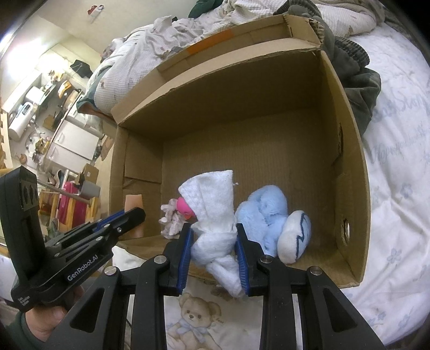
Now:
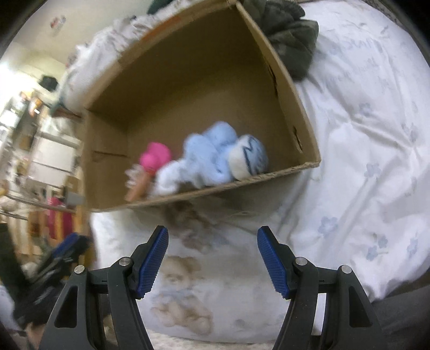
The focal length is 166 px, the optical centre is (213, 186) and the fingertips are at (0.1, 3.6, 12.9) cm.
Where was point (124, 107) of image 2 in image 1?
[162, 130]
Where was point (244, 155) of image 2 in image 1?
[296, 246]
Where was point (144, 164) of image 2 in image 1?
[182, 207]
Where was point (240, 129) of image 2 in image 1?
[289, 194]
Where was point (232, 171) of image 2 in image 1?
[279, 255]
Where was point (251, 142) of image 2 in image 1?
[302, 224]
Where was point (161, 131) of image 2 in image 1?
[201, 165]
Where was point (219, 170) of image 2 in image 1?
[266, 247]
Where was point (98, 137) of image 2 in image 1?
[130, 160]
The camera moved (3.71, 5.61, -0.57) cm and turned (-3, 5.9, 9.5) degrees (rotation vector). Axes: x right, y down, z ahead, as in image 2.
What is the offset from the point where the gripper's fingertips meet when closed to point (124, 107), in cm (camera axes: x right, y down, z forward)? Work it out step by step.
Same point in image 1: (162, 130)
Lens distortion: too large to triangulate
Depth by eye: about 24.0 cm
Right of the camera: about -16.1 cm
Down from the camera: about -14.2 cm
From the fingertips = (right, down, depth) - fingertips = (-16.1, -14.2, 24.0) - (0.1, 3.6, 12.9) = (-16.2, -17.8, 11.1) cm
Is that point where the fingertips would close? no
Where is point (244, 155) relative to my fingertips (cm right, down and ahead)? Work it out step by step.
Same point in image 1: (296, 246)
Lens distortion: too large to triangulate
Depth by eye: about 13.1 cm
Right of the camera = (x - centre x) * depth / focal length = (244 - 213) * 13.1 / 166 = 2.4 cm
Down from the camera = (y - centre y) * depth / focal length = (155 - 186) * 13.1 / 166 = -2.4 cm
From the fingertips = (right, down, depth) - fingertips = (2.4, -2.4, 13.1) - (0.1, 3.6, 12.9) = (2.3, -6.0, 0.2) cm
Is that point where the fingertips would close? no
